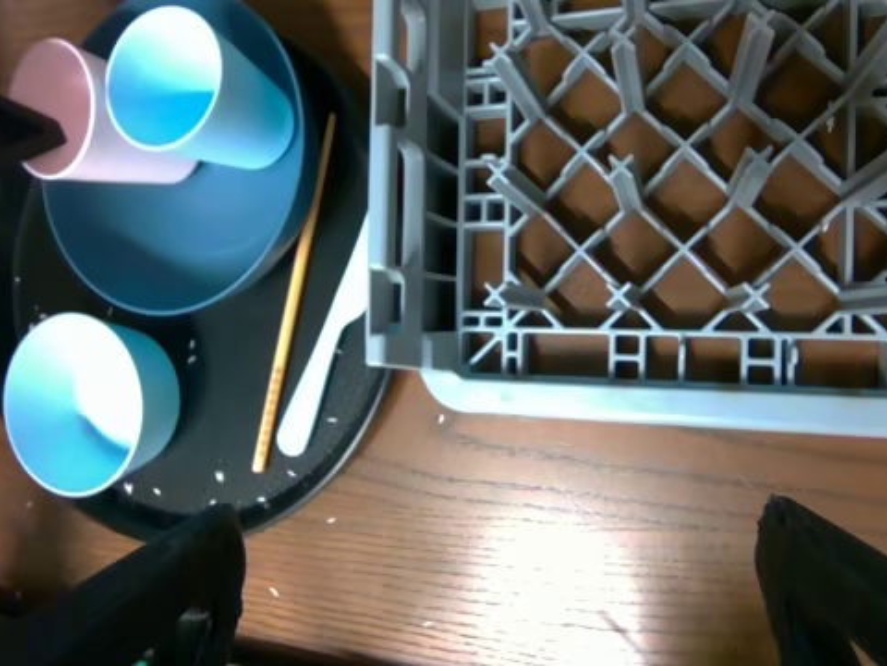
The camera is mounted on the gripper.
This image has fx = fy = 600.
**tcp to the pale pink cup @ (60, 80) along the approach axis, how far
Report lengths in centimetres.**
30.1 centimetres

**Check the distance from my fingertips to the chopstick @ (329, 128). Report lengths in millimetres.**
346 millimetres

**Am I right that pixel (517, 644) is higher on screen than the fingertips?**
no

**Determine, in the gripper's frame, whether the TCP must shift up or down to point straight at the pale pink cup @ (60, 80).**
up

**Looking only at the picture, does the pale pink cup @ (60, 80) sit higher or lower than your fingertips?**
higher

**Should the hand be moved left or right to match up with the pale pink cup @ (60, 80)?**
left

